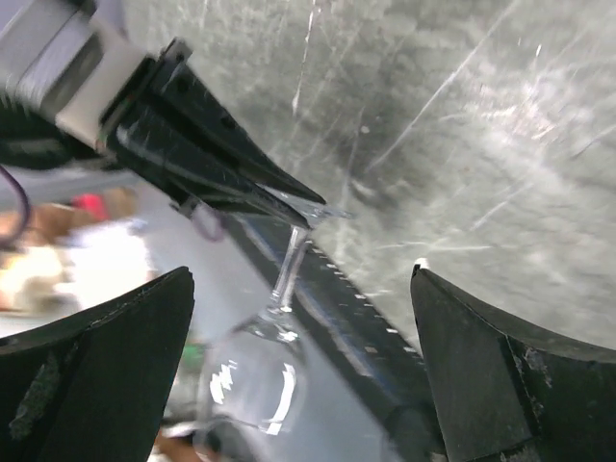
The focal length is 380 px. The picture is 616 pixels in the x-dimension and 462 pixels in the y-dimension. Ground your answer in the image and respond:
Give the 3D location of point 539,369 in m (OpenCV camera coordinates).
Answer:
(0.037, 0.023, 0.062)

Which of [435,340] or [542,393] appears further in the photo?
[435,340]

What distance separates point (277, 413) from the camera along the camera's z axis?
10.19 inches

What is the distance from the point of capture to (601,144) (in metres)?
0.170

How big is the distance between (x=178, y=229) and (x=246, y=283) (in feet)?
0.870

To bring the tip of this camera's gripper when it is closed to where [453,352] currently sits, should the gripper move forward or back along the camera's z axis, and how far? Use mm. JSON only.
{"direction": "back", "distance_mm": 48}

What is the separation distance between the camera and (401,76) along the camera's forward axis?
0.797 ft

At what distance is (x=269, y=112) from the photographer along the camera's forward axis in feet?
1.232

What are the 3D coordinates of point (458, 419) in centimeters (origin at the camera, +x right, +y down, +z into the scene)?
(3.8, 5.0, 9.9)

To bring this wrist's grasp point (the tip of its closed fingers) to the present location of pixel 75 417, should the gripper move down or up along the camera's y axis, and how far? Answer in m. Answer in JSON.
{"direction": "down", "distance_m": 0.020}

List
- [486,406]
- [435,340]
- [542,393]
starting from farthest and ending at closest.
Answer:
[435,340]
[486,406]
[542,393]

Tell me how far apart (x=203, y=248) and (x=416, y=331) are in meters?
0.440

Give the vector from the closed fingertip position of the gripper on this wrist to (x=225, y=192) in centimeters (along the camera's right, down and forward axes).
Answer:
(-5.4, -4.2, 10.1)

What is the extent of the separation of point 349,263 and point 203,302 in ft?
1.548

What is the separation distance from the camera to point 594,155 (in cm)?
17.3

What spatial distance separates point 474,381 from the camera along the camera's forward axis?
89mm

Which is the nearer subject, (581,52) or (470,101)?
(581,52)

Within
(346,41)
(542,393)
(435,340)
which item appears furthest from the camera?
(346,41)

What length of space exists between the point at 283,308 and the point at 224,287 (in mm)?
364

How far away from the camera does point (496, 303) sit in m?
0.235

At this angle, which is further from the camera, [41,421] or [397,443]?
[397,443]

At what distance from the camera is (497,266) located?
228 millimetres

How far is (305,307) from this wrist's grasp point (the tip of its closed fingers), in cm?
27.9

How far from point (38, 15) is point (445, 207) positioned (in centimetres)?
22.8

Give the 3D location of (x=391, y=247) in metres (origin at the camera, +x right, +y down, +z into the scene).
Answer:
(0.059, 0.015, 0.295)

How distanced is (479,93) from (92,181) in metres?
0.924

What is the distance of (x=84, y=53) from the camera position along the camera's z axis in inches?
6.62
